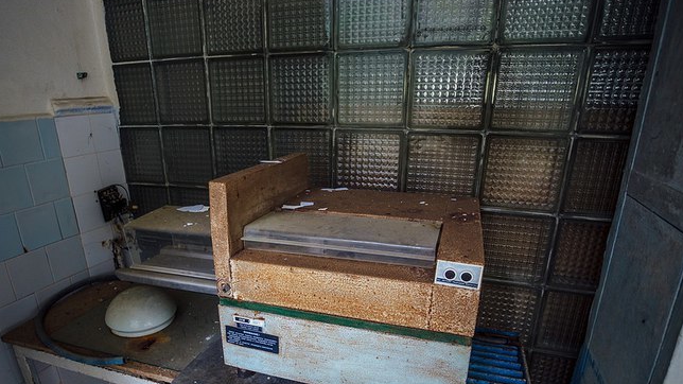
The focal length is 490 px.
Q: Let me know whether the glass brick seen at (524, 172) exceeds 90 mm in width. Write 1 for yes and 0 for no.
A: 1
